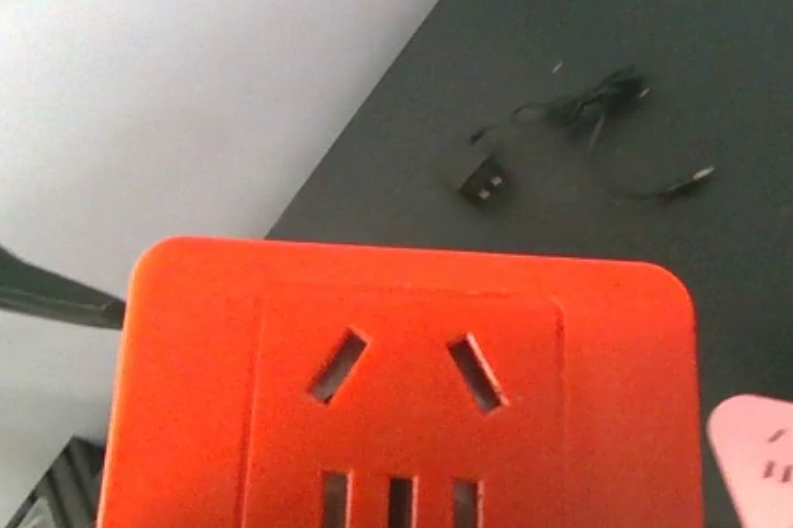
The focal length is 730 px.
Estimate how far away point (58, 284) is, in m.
0.16
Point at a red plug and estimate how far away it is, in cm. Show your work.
Pixel: (400, 510)
Endpoints: (105, 487), (698, 487)
Size in pixels = 698 - 105 = 593 px
Physical size ≈ 5.7 cm
Depth = focal length * physical size / size in pixels = 730 * 5.7 / 593 = 7.0 cm
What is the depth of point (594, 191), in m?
0.48
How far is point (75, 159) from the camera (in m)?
0.65
